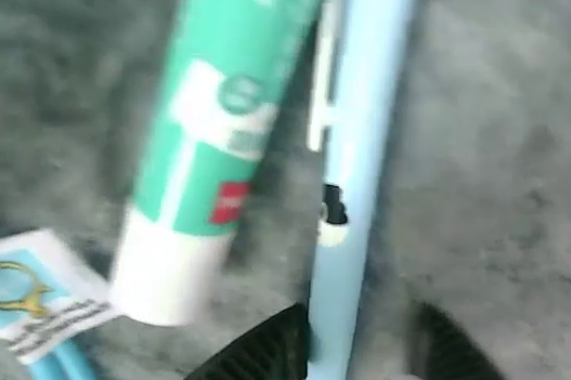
| the white printed label at column 217, row 107 camera distance | 3.1 in |
| the white printed label at column 217, row 107 physical width | 0.6 in |
| Distance (the pale blue pen at column 376, row 13, the white printed label at column 217, row 107) | 1.2 in |
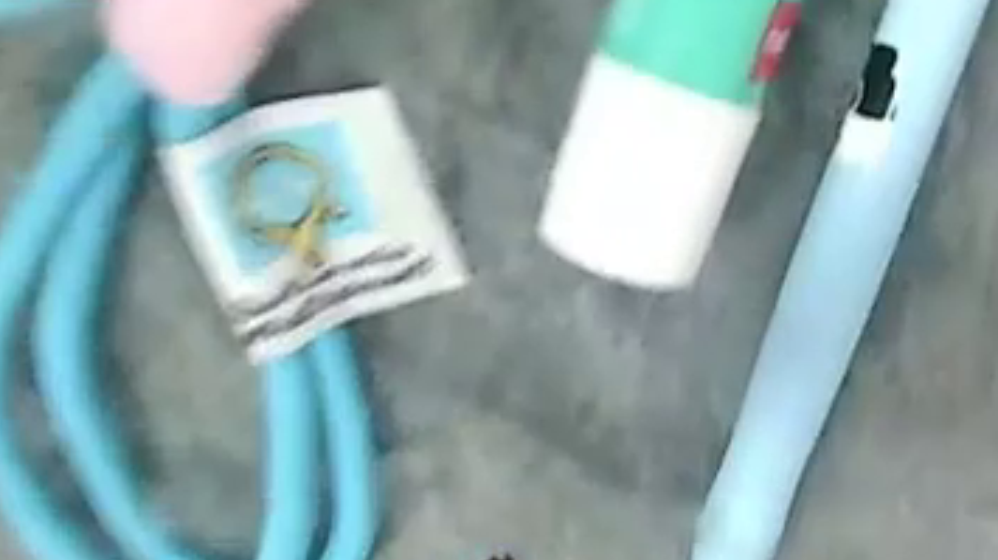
| the small tag at column 307, row 204 camera distance | 6.2 in |
| the small tag at column 307, row 204 physical width | 1.2 in |
